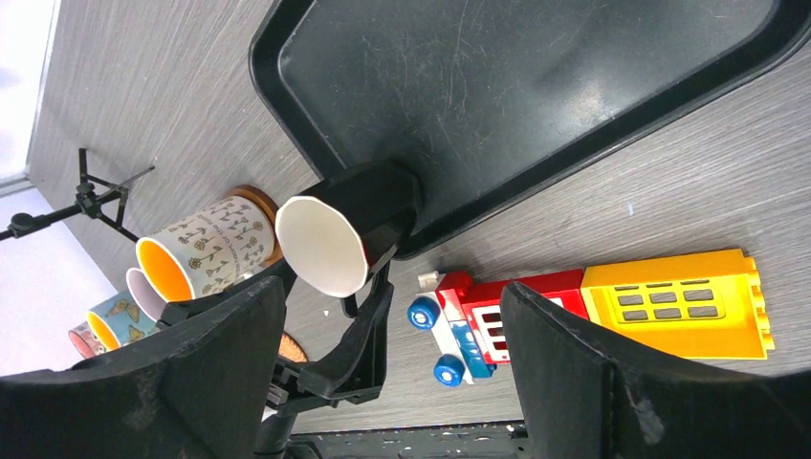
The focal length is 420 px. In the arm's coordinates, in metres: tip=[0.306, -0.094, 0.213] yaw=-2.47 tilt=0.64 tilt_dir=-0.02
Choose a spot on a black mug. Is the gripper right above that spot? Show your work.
Black mug: pixel (347, 220)
Where the gripper would land: (532, 149)
Gap right in the picture ≈ -0.092 m
Gap up in the picture ≈ -0.037 m
Picture right, in the arm's axes = (cos(yaw), sin(yaw)) = (cos(-2.47), sin(-2.47)) = (-0.783, -0.622)
Picture up, in the arm's axes = (-sin(yaw), cos(yaw)) = (0.622, -0.783)
Move = gap right · picture right + gap up · picture up = -0.092 · (-0.783, -0.622) + (-0.037) · (0.622, -0.783) = (0.049, 0.086) m
New position = tip + move = (0.306, -0.094) + (0.049, 0.086) = (0.355, -0.008) m
Distance to move = √(0.049² + 0.086²) = 0.099 m
Lined up (within 0.02 m)? 0.099 ≥ 0.02, so no
